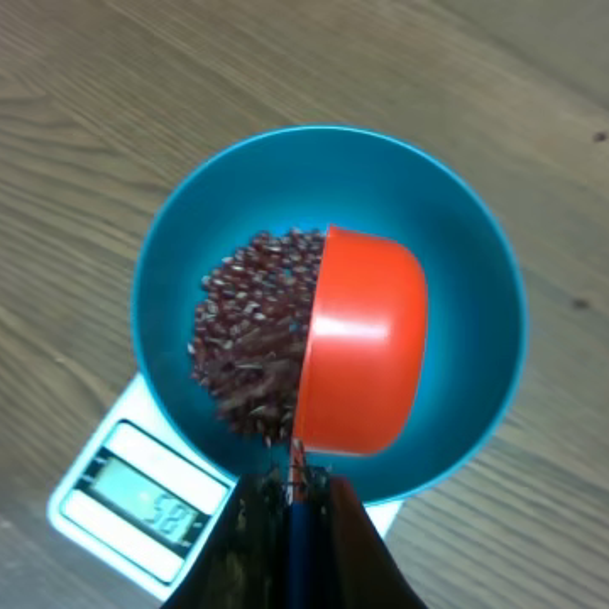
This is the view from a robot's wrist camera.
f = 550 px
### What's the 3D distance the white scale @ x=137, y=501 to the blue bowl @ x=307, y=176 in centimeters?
18.4 centimetres

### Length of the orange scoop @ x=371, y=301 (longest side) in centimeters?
5.4 centimetres

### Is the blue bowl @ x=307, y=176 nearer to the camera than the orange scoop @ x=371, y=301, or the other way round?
The orange scoop

